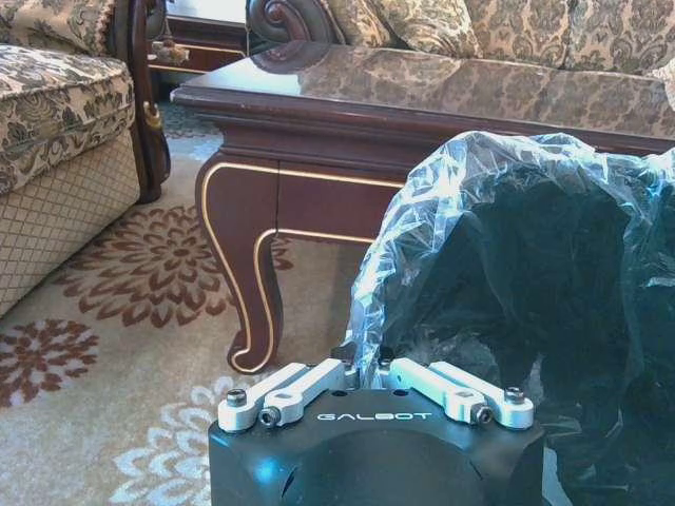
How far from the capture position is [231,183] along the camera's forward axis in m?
0.58

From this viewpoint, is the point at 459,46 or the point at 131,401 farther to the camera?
the point at 459,46

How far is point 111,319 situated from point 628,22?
2.31m

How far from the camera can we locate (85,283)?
98.0 centimetres

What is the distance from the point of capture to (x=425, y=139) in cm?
50.5

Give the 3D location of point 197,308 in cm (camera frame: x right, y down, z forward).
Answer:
(-32.5, 11.4, 95.7)

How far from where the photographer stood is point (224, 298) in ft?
3.26

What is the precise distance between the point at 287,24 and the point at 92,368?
1256mm

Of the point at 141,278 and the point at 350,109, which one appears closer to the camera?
the point at 350,109

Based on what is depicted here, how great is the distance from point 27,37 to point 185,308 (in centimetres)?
72.1

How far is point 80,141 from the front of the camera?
82.4 centimetres

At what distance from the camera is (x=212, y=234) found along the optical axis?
63.8 cm

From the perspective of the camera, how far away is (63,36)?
0.93 m

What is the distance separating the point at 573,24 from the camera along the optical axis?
1868 millimetres

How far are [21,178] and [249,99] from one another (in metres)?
0.49

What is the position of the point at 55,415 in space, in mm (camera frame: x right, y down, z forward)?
(-473, 263, 688)

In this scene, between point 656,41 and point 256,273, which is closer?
point 256,273
